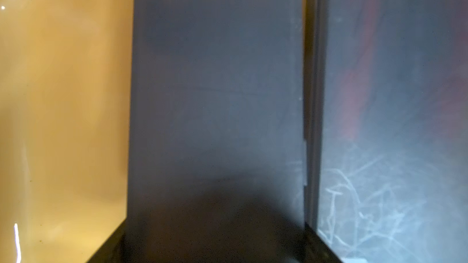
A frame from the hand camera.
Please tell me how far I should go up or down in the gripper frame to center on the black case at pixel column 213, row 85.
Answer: You'd move 0.059 m up.
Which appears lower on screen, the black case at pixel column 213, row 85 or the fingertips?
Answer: The fingertips are lower in the photo.
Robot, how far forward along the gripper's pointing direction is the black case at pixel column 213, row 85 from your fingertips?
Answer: Estimated 0.017 m.
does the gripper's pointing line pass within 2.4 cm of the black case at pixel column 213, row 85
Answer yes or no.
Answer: no
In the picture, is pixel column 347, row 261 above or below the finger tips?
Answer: Pixel column 347, row 261 appears below the finger tips in the picture.
